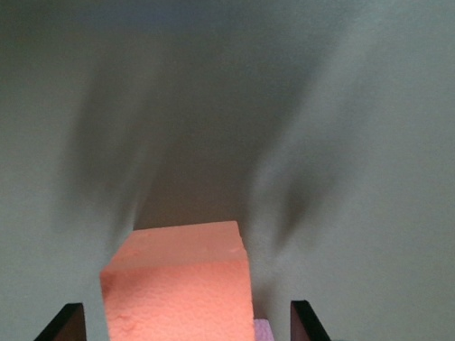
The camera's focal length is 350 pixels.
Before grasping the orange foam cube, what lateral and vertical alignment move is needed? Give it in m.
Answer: left: 0.003 metres; up: 0.020 metres
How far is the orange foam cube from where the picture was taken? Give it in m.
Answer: about 0.138 metres
